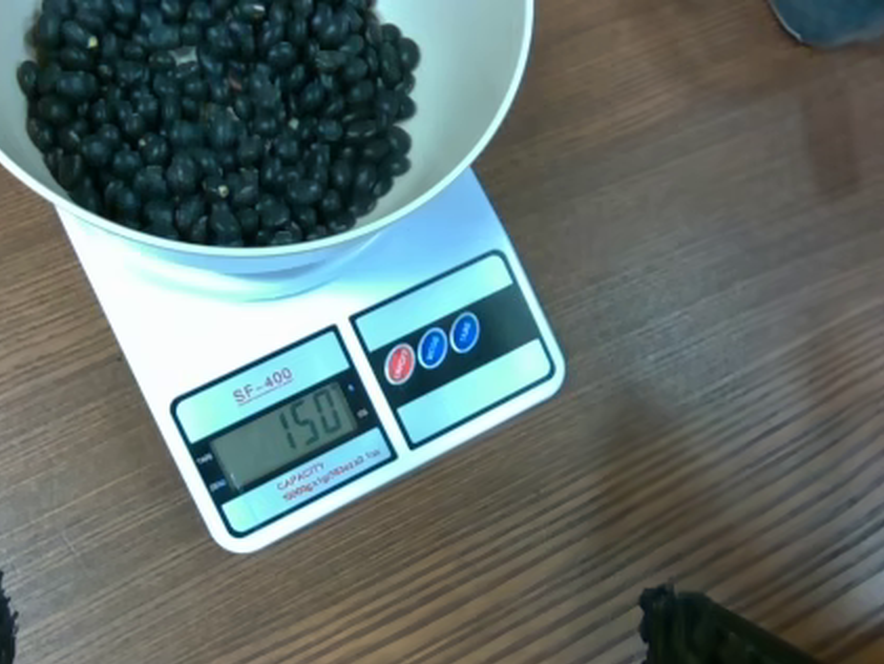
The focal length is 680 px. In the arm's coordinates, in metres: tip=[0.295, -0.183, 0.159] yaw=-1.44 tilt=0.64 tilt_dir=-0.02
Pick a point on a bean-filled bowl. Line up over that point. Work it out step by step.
Bean-filled bowl: pixel (479, 127)
Spot straight below the gripper: (291, 542)
Offset right in the image ≈ 0.046 m
Offset up in the image ≈ 0.122 m
Image right, in the arm's axes = (cos(yaw), sin(yaw)) = (cos(-1.44), sin(-1.44)) = (0.130, -0.991)
Image up, in the arm's axes = (-sin(yaw), cos(yaw)) = (0.991, 0.130)
Move = offset right · image right + offset up · image up = 0.046 · (0.130, -0.991) + 0.122 · (0.991, 0.130) = (0.127, -0.030) m
New position = tip + move = (0.295, -0.183) + (0.127, -0.030) = (0.422, -0.213) m
Length of the move = √(0.127² + (-0.030)²) = 0.130 m
Already lined up (within 0.02 m)? 0.130 ≥ 0.02, so no
